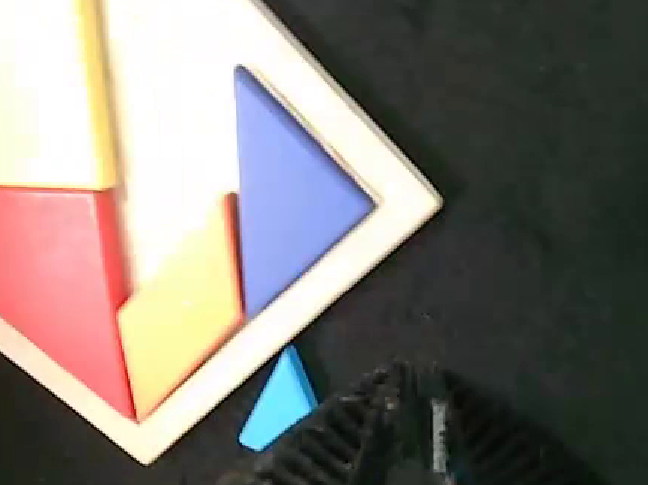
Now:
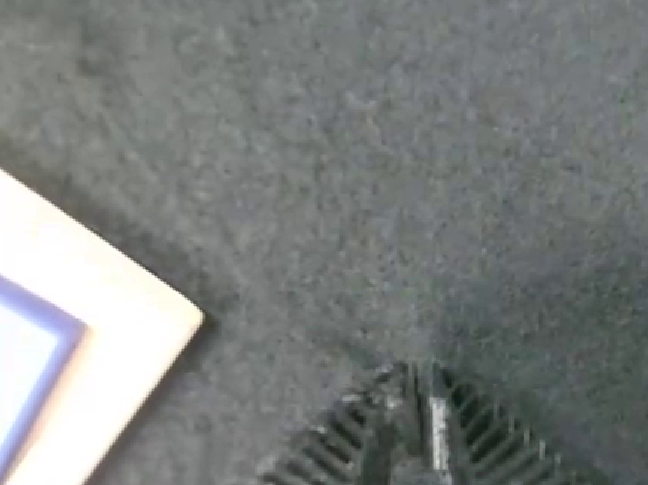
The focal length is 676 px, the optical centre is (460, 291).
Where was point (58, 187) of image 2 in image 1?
[362, 91]
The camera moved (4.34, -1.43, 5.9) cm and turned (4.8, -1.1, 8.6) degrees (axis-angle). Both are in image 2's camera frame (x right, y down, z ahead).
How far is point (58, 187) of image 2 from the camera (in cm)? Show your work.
Same point in image 1: (362, 91)
Lens distortion: small
With the camera's turn undone = (362, 91) rotated by (-4.8, 1.1, -8.6) degrees = (353, 167)
Shift in x = 353 - 58 = 295 px
Pixels from centre = 353 - 460 = -107 px
Depth = (focal length * move right - pixels from centre * move ahead) / shift = (676 * 4.34 - (-107) * 5.9) / 295 = (2933.84 - (-631.3)) / 295 = 3565.14 / 295 = 12.1 cm
